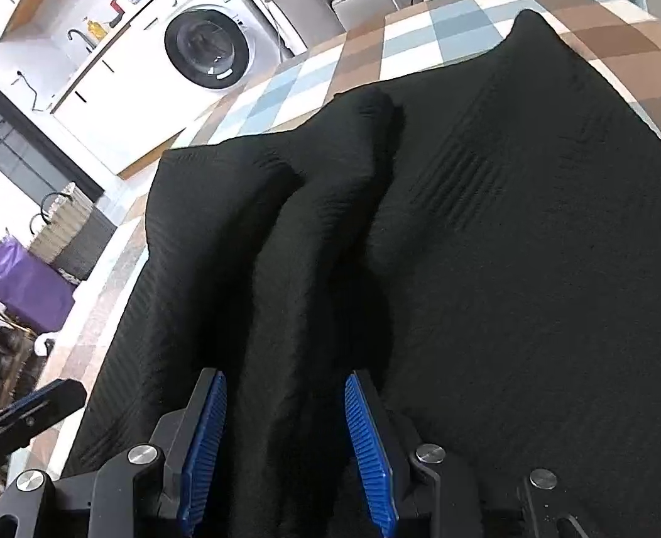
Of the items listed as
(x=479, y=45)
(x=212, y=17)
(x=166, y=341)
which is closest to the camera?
(x=166, y=341)

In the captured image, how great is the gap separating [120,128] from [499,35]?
291.6 centimetres

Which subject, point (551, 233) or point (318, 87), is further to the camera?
point (318, 87)

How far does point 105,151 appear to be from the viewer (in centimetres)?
267.2

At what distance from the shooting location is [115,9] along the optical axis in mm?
1972

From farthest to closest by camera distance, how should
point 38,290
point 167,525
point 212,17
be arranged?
point 212,17, point 38,290, point 167,525

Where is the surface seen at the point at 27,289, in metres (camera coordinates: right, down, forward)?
(-1.339, 0.076, 1.330)

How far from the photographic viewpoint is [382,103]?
21.5cm

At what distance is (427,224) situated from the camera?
0.162 meters

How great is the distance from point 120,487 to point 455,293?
12.8cm

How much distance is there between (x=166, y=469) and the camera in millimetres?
68

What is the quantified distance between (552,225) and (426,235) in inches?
2.16

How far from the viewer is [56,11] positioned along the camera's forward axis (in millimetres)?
2079

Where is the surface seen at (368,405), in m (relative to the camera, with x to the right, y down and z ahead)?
(0.011, 0.036, 0.098)

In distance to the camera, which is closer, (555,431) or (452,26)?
(555,431)

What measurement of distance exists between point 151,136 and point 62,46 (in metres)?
1.425

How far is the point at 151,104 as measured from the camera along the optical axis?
88.74 inches

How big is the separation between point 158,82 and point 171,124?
34.5cm

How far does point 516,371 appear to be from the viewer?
11.8cm

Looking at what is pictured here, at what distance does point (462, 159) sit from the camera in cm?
16.8

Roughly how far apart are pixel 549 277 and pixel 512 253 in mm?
18

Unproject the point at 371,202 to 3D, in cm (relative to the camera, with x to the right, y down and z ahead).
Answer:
(1.9, -3.0, 17.6)

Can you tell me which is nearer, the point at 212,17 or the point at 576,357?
the point at 576,357
